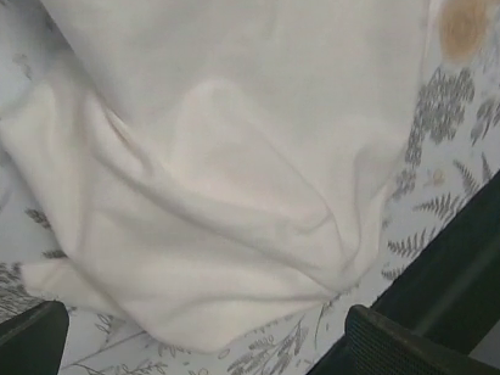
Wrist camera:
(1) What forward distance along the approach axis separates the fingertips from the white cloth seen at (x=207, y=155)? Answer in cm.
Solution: 8.7 cm
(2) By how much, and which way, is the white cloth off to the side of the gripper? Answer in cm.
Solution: 0.1 cm to the right
